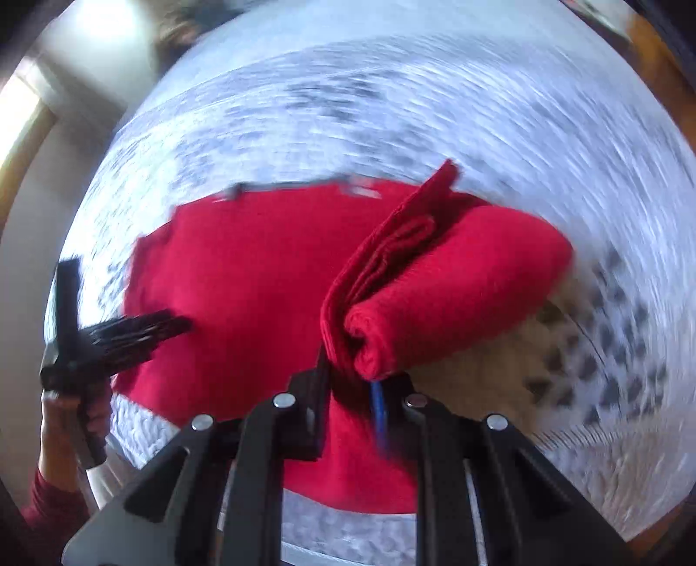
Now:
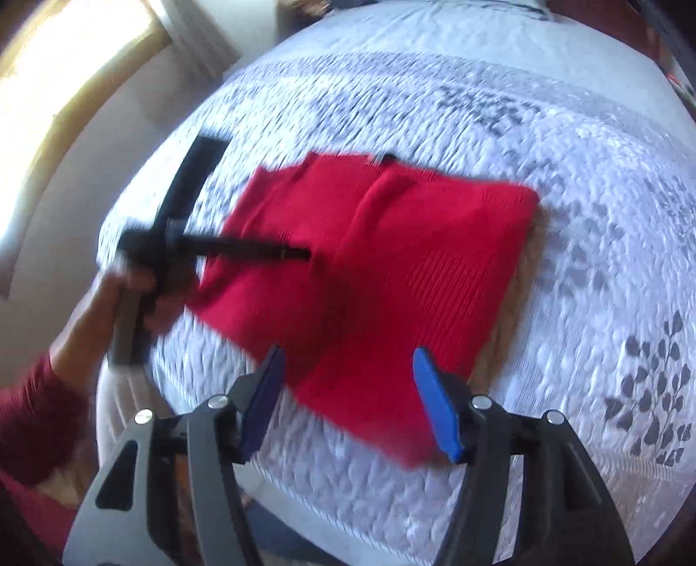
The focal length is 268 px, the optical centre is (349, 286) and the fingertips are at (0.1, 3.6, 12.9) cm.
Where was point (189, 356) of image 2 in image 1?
[137, 430]
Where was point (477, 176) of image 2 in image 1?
[332, 175]
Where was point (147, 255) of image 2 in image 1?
[62, 383]
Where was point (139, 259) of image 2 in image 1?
[60, 387]
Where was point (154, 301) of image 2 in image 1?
[86, 414]
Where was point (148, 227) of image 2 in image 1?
[54, 361]
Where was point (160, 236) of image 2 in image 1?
[64, 367]
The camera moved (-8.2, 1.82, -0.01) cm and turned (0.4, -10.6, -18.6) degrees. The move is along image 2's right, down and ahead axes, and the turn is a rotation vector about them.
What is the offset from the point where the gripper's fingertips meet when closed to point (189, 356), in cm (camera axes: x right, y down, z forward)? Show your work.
Same point in image 1: (137, 430)
Lens distortion: too large to triangulate
Depth ≈ 28.8 cm
Right of the camera ≈ -20.4 cm
Down from the camera ≈ 8.9 cm
Offset = (right, down, depth) - fingertips = (-20.4, 8.9, 28.8) - (0.1, 3.6, 12.9) = (-20.5, 5.3, 15.9) cm
Between the fingers? no
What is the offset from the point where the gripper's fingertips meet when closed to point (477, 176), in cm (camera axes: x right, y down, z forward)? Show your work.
Same point in image 1: (332, 175)
Lens distortion: too large to triangulate
Depth ≈ 27.4 cm
Right of the camera ≈ 15.3 cm
Down from the camera ≈ -13.0 cm
Offset = (right, down, depth) - fingertips = (15.3, -13.0, 27.4) - (0.1, 3.6, 12.9) = (15.2, -16.6, 14.5) cm
Between the fingers? no
